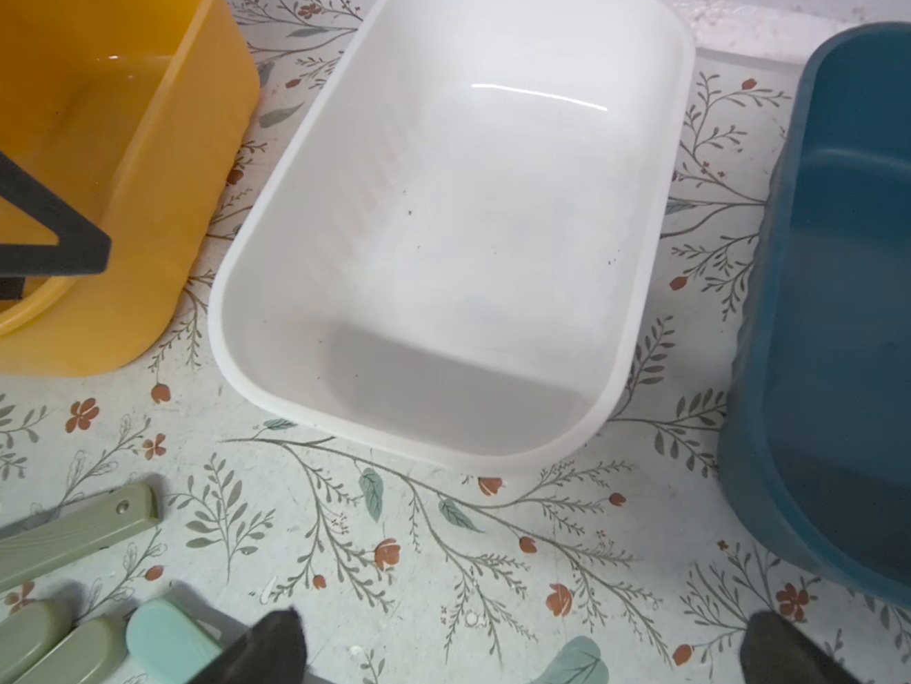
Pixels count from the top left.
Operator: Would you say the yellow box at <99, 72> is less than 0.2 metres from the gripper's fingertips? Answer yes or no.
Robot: No
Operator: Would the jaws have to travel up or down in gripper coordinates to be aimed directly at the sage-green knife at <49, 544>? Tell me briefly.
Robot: Shift down.
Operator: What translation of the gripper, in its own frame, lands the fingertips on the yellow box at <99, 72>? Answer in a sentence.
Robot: It's 0.286 metres left, 0.119 metres up and 0.295 metres forward in the gripper's frame.
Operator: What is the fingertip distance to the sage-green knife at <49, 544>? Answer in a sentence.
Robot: The gap between the jaw tips and the sage-green knife at <49, 544> is about 0.239 metres.
